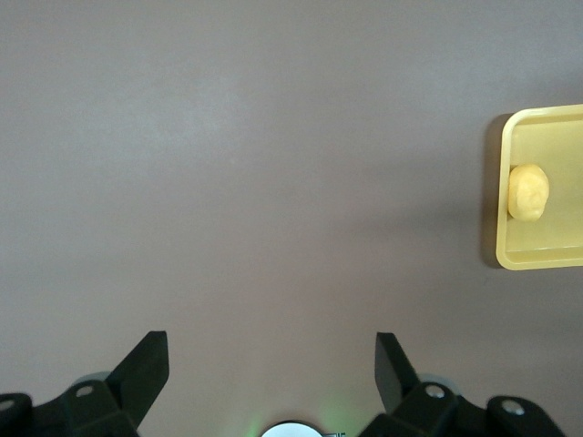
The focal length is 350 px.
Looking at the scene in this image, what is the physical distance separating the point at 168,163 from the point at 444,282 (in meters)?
0.523

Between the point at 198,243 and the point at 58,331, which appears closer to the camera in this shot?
the point at 198,243

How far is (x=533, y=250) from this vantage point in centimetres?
60.5

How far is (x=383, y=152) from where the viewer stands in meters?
0.578

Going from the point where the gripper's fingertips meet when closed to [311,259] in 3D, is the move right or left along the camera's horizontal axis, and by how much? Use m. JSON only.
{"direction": "right", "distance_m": 0.041}

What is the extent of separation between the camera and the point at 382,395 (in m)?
0.140

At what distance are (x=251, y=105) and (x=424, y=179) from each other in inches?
12.20

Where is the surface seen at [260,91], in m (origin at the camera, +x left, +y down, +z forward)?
(0.055, -0.210, 0.565)

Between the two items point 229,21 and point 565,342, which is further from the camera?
point 565,342

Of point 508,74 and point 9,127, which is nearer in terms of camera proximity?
point 508,74

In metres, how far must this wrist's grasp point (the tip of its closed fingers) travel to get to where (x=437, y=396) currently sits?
0.082

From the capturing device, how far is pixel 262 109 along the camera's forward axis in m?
0.571

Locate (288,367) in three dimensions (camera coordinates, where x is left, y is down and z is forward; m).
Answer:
(0.011, 0.276, 0.670)

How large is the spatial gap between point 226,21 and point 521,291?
0.673 meters

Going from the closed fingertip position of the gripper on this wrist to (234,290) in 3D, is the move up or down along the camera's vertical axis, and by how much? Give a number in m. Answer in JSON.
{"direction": "down", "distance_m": 0.062}

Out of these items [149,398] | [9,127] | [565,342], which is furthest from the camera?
[565,342]

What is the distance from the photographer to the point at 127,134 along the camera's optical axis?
0.587 metres

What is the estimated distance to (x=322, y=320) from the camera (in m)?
0.647

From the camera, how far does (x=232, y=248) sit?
0.624m

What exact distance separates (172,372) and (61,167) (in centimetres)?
42.8

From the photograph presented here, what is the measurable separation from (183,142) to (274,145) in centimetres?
15.2

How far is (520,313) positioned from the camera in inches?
24.76

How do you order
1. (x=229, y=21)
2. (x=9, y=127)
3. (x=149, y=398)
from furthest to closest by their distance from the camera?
(x=9, y=127)
(x=229, y=21)
(x=149, y=398)

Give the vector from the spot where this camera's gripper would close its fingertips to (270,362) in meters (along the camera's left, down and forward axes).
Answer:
(0.036, 0.205, 0.505)

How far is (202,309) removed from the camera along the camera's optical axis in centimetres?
65.1

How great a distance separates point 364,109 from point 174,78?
1.017 ft

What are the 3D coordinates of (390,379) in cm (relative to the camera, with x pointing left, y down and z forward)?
(-3.4, 5.6, 12.6)
